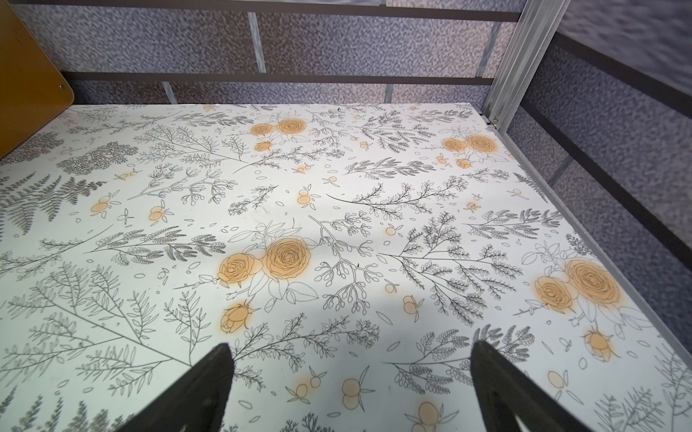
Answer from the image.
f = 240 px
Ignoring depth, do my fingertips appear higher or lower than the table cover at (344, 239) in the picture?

The fingertips are lower in the picture.

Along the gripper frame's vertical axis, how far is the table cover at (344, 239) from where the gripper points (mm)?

The gripper should go 27 millimetres down.

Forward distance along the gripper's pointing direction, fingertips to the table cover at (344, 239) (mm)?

127 millimetres more.

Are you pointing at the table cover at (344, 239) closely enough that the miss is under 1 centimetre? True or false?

false

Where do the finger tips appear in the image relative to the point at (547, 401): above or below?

In the image, the finger tips are above the point at (547, 401).

